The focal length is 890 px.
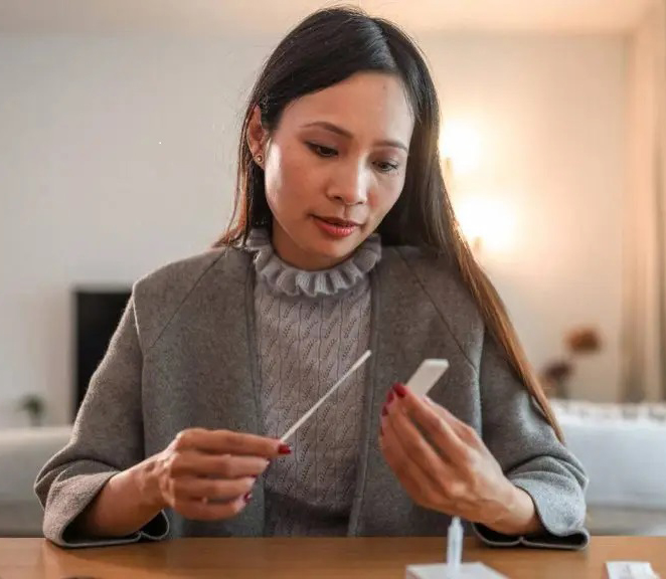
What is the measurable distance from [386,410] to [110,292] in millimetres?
3735

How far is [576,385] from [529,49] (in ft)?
5.48

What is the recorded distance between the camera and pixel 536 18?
13.7ft

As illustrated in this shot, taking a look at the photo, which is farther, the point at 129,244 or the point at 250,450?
the point at 129,244

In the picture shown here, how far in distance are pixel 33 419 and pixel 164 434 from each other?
3584 millimetres

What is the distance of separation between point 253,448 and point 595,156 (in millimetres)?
4030

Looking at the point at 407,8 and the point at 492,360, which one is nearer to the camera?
the point at 492,360

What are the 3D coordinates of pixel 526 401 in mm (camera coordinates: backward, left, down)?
(-935, -204, 118)

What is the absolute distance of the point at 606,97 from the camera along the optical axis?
4.38 meters

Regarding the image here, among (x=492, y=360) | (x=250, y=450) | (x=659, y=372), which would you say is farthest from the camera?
(x=659, y=372)

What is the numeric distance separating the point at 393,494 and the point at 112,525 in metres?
0.29

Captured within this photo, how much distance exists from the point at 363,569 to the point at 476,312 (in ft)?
1.16

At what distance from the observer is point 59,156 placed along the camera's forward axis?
4289 mm

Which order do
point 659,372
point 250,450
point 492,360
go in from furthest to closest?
1. point 659,372
2. point 492,360
3. point 250,450

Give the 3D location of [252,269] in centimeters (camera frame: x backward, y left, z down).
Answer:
(-104, 9, -2)

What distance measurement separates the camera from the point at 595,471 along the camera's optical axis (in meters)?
1.34

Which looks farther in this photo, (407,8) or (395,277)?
(407,8)

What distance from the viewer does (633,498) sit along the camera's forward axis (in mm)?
1321

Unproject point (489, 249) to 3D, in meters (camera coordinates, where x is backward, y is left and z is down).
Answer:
(-4.31, -0.76, -0.19)

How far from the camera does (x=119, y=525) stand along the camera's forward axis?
79cm

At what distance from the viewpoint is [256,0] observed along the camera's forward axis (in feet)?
13.1

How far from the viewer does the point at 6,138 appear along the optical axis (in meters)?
4.29

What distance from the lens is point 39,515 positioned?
47.3 inches
